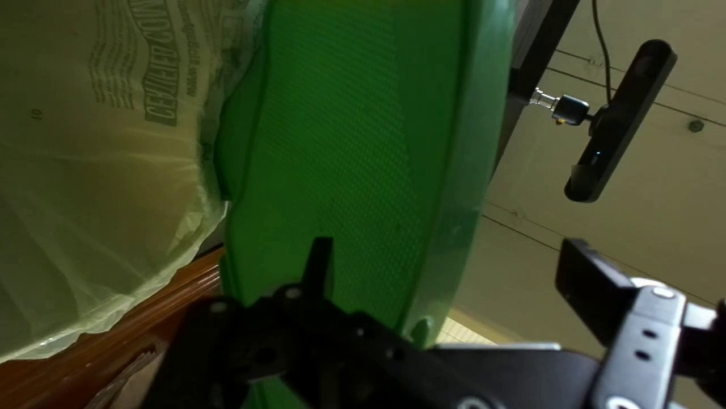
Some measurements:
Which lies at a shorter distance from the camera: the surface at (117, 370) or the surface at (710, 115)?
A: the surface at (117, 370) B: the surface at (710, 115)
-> A
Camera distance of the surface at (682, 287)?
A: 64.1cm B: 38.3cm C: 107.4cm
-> C
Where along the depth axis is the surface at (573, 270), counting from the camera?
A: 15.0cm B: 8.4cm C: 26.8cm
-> A
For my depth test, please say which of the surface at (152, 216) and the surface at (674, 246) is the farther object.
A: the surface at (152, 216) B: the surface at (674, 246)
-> B
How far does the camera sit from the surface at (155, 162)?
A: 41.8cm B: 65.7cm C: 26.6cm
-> C
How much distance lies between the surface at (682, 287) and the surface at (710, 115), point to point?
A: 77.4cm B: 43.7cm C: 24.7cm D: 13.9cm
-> B
